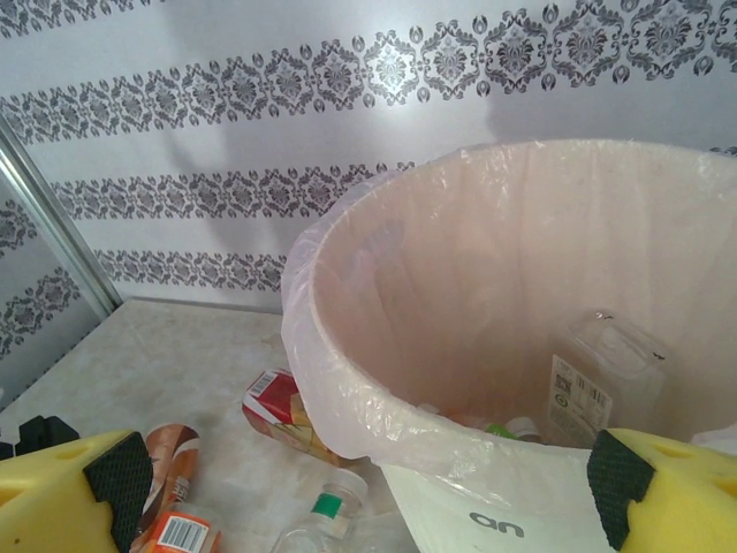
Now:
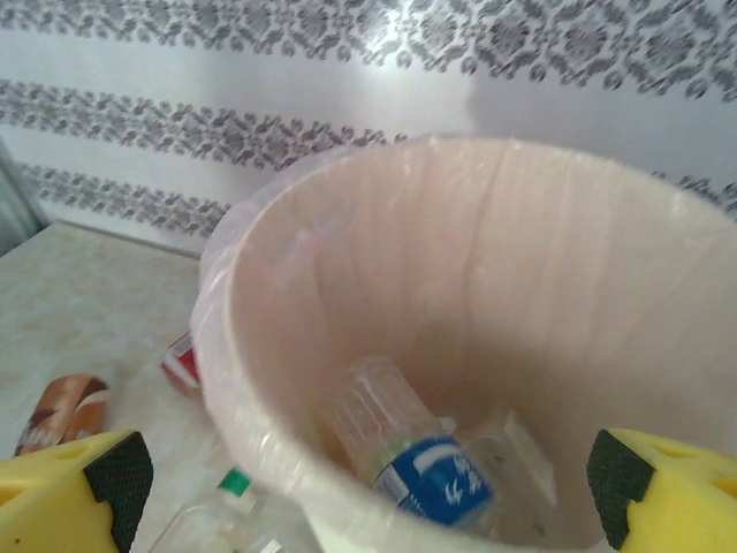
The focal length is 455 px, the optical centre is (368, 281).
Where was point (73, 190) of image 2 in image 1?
[141, 267]
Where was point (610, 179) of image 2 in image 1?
[634, 156]
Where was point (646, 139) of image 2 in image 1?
[664, 121]
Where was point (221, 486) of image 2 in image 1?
[314, 511]
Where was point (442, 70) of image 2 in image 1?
[460, 97]
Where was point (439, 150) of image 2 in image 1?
[470, 161]
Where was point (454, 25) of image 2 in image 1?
[463, 57]
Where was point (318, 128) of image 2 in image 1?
[354, 170]
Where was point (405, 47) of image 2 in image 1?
[423, 84]
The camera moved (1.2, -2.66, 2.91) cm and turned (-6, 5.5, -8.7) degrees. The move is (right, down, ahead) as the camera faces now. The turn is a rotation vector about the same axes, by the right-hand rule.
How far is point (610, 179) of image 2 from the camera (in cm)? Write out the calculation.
Same point in image 1: (634, 156)
Lens distortion: small
Without the rotation = (634, 156) rotated by (6, -5.5, 8.7) degrees = (604, 149)
Parallax in y = 149 − 179 = -30 px
Pixels from centre = 149 − 281 = -132 px
Depth = (focal length × move down − pixels from centre × move ahead) ÷ parallax = (455 × (-2.66) − (-132) × 2.91) ÷ (-30) = (-1210.3 − (-384.12)) ÷ (-30) = -826.18 ÷ (-30) = 27.5 cm
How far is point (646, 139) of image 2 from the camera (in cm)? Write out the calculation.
Same point in image 1: (664, 121)
Lens distortion: small
Without the rotation = (664, 121) rotated by (6, -5.5, 8.7) degrees = (638, 120)
Parallax in y = 120 − 139 = -19 px
Pixels from centre = 120 − 281 = -161 px
Depth = (focal length × move down − pixels from centre × move ahead) ÷ parallax = (455 × (-2.66) − (-161) × 2.91) ÷ (-19) = (-1210.3 − (-468.51)) ÷ (-19) = -741.79 ÷ (-19) = 39.0 cm
